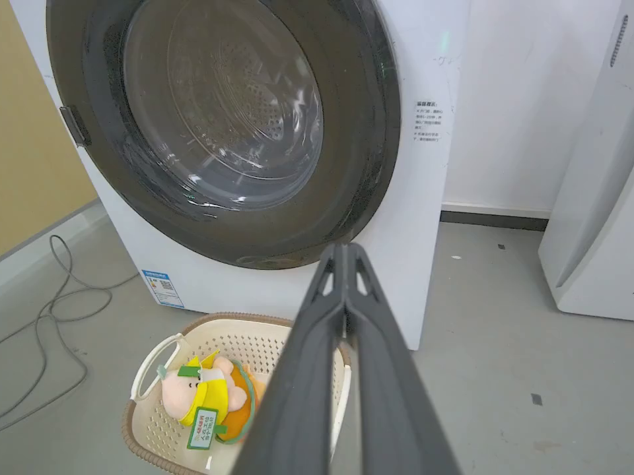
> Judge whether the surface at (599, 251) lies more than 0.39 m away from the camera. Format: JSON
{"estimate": true}
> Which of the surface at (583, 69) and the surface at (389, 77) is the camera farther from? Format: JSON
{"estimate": "surface at (583, 69)"}
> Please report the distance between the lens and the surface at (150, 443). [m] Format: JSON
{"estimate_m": 0.455}
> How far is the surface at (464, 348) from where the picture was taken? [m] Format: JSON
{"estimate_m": 0.648}
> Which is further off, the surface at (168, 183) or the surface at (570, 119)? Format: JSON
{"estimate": "surface at (570, 119)"}
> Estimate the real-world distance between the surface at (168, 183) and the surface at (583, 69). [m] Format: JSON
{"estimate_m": 0.904}
